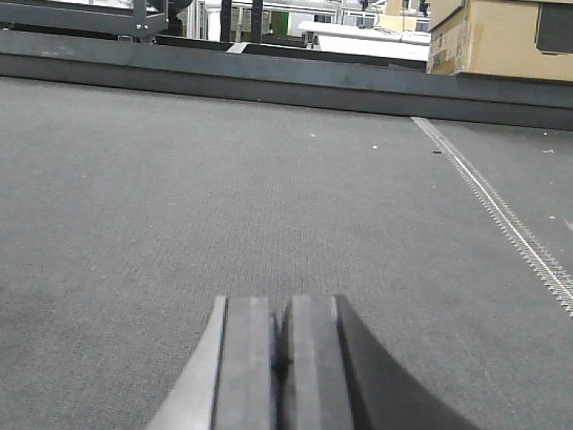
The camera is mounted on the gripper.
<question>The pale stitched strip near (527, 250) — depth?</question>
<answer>about 0.497 metres</answer>
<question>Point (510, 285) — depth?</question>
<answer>about 0.438 metres</answer>
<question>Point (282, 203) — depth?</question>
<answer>about 0.543 metres</answer>
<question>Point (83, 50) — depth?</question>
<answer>about 0.914 metres</answer>
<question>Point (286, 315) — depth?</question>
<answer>about 0.108 metres</answer>
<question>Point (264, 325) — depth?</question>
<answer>about 0.100 metres</answer>
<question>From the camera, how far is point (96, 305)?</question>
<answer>about 0.359 metres</answer>
